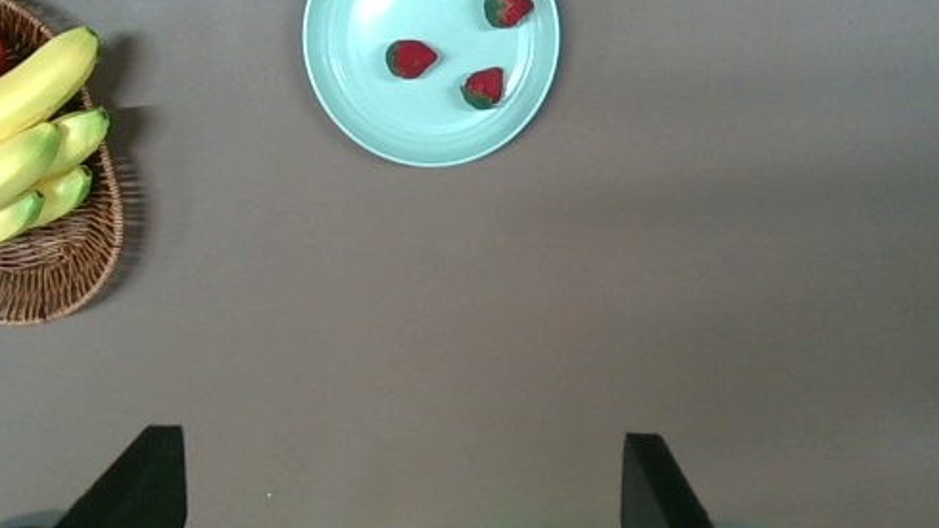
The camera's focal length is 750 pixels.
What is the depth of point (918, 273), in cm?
64.9
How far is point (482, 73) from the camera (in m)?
0.585
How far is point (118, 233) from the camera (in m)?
0.605
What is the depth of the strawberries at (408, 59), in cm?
57.8
